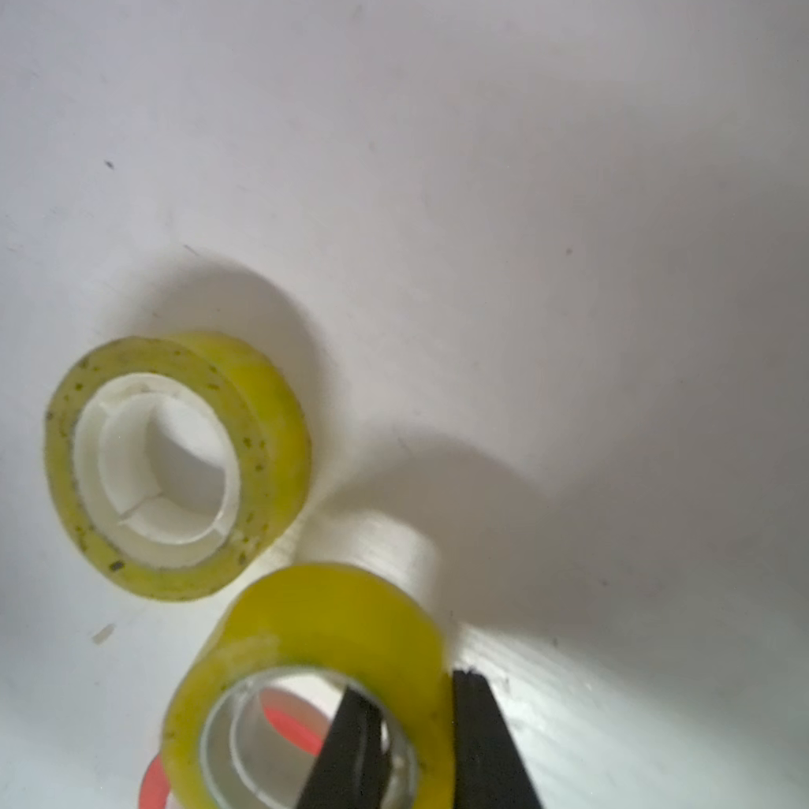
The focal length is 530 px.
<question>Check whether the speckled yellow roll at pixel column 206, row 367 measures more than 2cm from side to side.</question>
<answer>yes</answer>
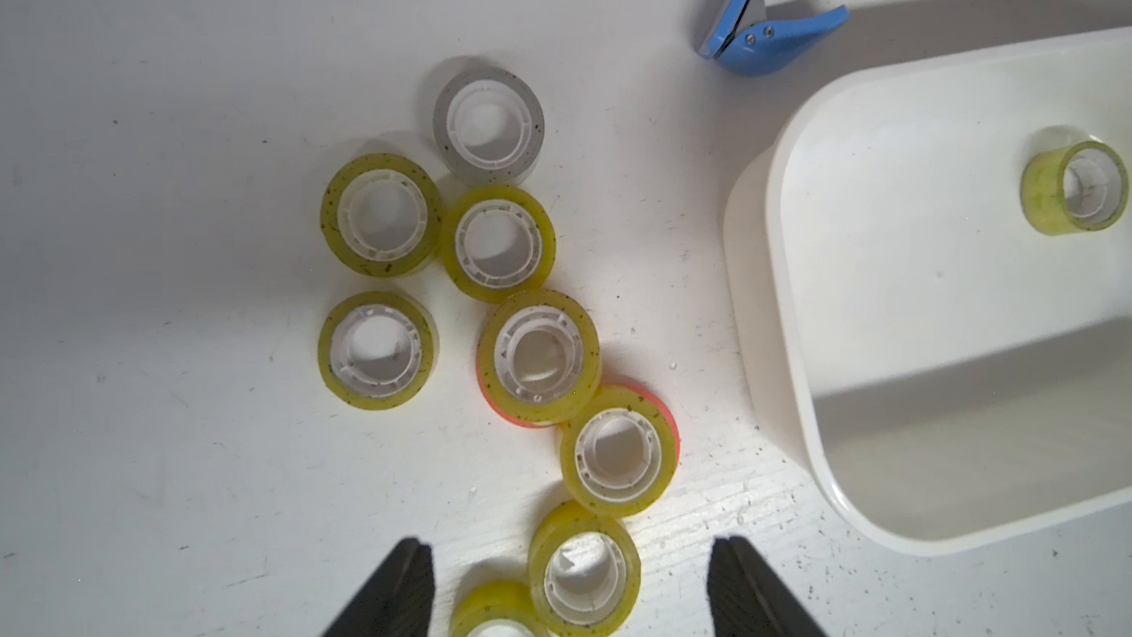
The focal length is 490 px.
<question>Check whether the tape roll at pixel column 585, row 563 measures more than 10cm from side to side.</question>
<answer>no</answer>
